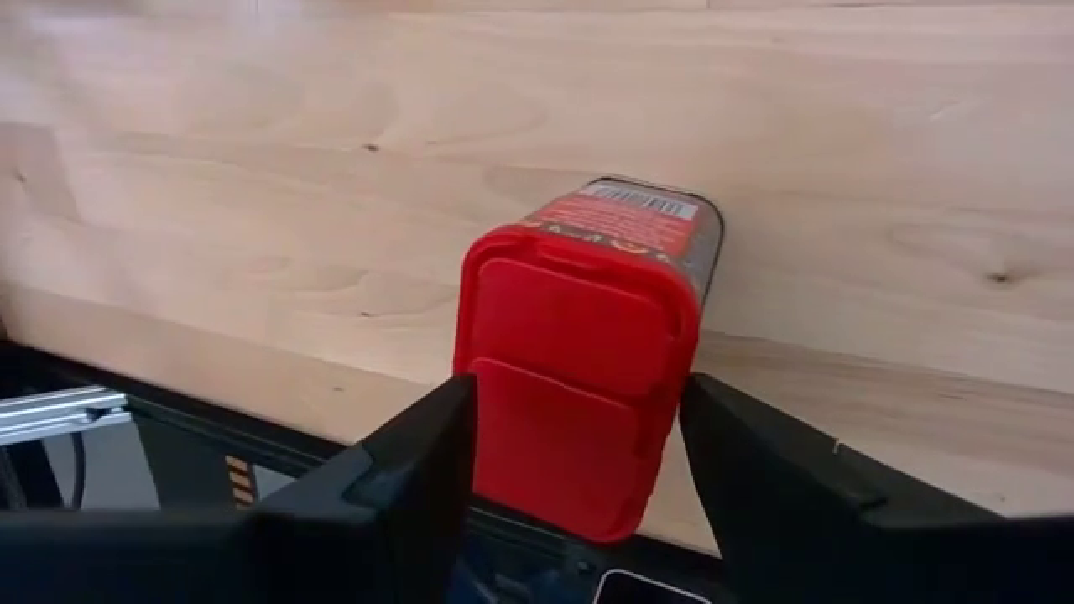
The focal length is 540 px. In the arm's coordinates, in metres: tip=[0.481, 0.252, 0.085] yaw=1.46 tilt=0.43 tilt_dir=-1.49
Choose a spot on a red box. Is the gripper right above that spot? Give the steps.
Red box: at (578, 369)
Going straight down, the gripper lands at: (589, 393)
Offset right in the image: about -0.003 m
Offset up in the image: about 0.007 m
Image right, in the arm's axes = (cos(yaw), sin(yaw)) = (cos(1.46), sin(1.46)) = (0.111, 0.994)
Image up, in the arm's axes = (-sin(yaw), cos(yaw)) = (-0.994, 0.111)
Move = offset right * image right + offset up * image up = -0.003 * (0.111, 0.994) + 0.007 * (-0.994, 0.111) = (-0.007, -0.002) m
Goal = tip + move = (0.481, 0.252) + (-0.007, -0.002) = (0.474, 0.250) m
Distance to move = sqrt((-0.007)^2 + (-0.002)^2) = 0.007 m
Lined up (within 0.02 m)? 0.007 < 0.02, so yes
